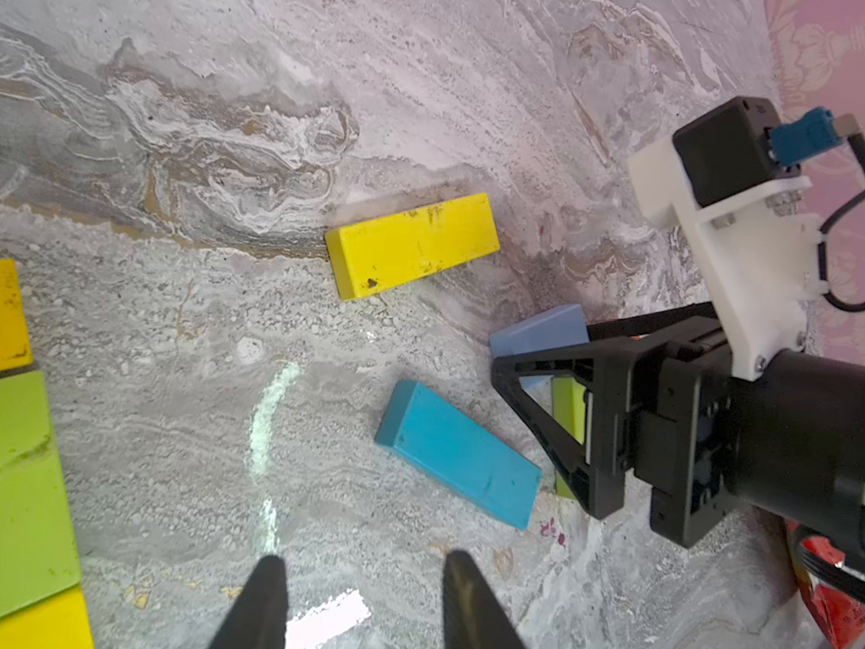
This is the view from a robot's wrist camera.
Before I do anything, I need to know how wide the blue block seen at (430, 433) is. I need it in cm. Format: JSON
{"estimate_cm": 3.0}
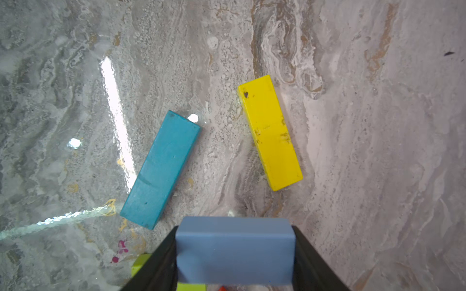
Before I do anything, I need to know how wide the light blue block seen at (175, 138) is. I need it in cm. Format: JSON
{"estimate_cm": 2.9}
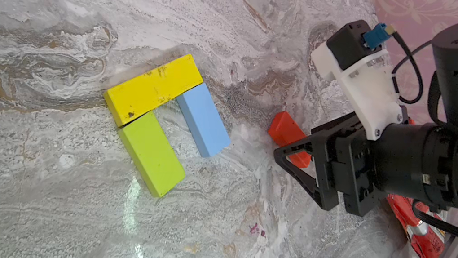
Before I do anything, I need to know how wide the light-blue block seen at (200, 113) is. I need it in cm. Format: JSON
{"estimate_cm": 3.1}
